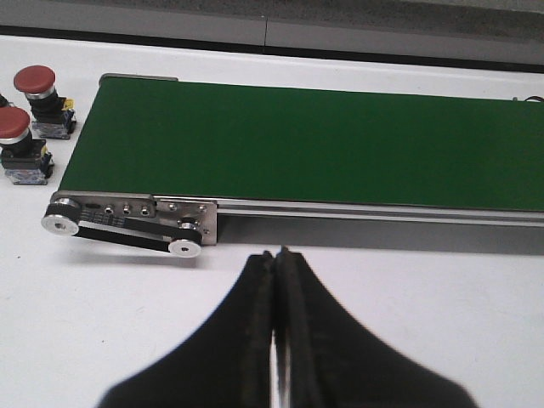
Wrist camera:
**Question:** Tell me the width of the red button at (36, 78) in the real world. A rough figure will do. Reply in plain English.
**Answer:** The breadth of the red button at (36, 78) is about 37 mm.

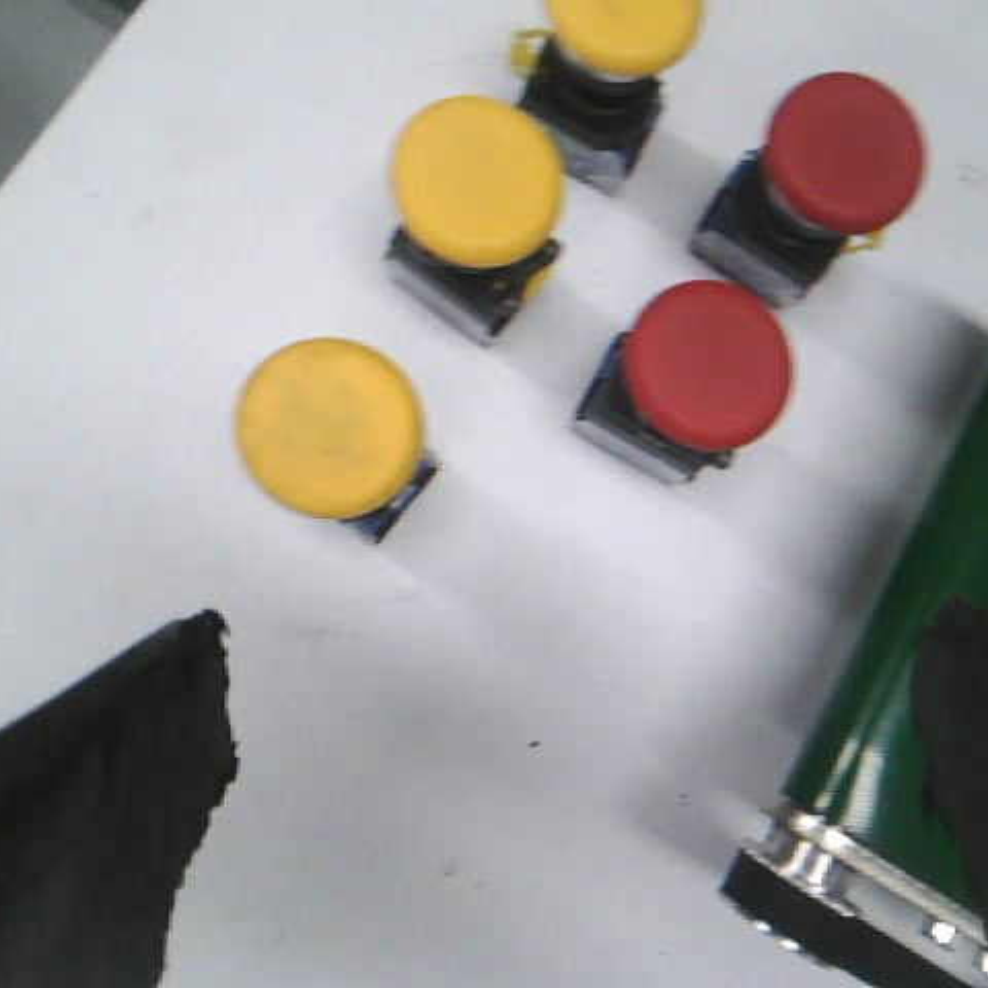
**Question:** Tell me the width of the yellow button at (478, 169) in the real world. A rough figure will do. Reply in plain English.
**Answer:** The breadth of the yellow button at (478, 169) is about 36 mm.

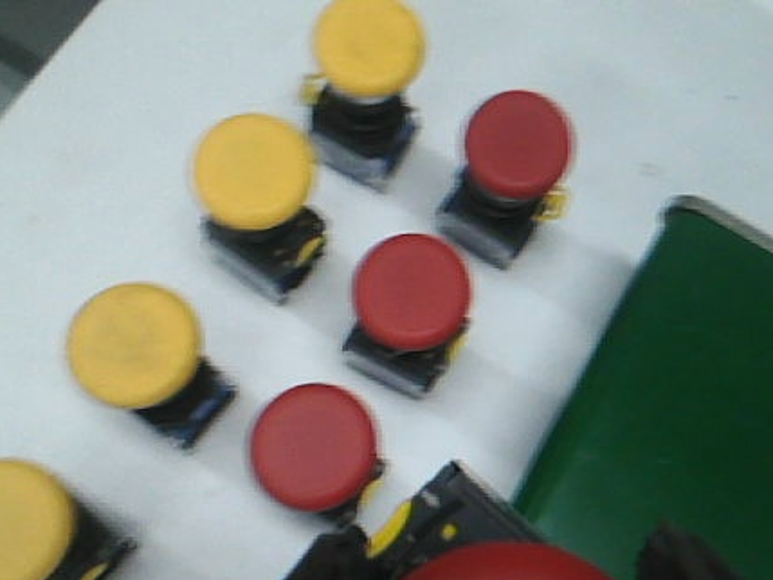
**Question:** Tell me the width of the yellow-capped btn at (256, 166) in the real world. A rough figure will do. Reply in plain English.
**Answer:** The breadth of the yellow-capped btn at (256, 166) is about 31 mm.

